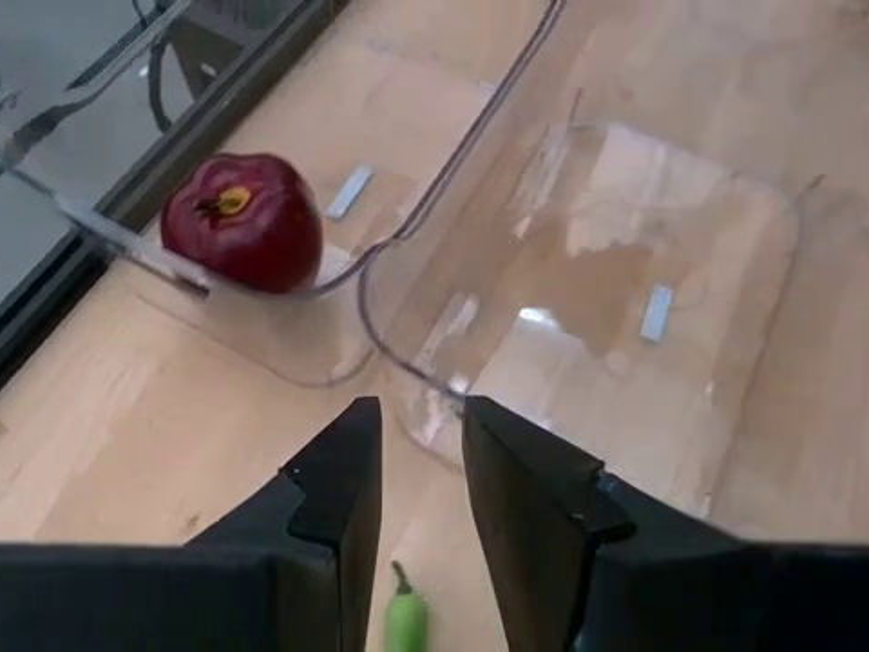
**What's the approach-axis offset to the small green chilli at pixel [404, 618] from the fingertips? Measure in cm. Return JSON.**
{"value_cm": 8.6}

